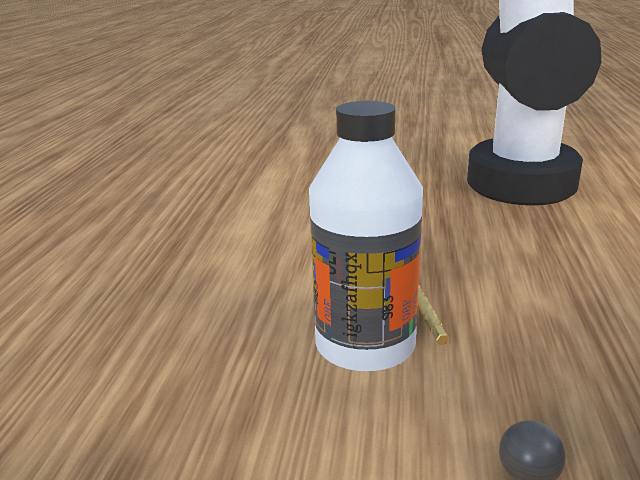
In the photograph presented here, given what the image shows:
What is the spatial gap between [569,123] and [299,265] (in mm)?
481

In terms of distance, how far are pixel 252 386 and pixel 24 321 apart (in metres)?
0.173

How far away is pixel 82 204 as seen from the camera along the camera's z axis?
1.894ft

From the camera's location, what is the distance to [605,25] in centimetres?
151.0

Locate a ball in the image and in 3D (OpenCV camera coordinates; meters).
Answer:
(532, 451), at (0.089, 0.089, 0.255)

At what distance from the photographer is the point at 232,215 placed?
21.38 inches

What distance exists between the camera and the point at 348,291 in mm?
322

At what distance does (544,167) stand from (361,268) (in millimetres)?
286

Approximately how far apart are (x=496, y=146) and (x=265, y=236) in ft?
0.759

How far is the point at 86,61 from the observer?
1.283 metres

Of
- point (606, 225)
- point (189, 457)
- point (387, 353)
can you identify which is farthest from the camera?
point (606, 225)

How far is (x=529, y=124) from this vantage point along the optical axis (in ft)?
1.731

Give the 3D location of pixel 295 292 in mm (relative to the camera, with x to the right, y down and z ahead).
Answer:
(-17, 36, 422)

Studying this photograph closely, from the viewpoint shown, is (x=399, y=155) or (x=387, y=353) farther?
(x=387, y=353)

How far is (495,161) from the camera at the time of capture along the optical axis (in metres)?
0.545

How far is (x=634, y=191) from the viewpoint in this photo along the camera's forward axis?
22.16 inches

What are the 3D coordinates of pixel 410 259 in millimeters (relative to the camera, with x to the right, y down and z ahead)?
(48, 10, 322)

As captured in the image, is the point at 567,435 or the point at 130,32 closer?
the point at 567,435
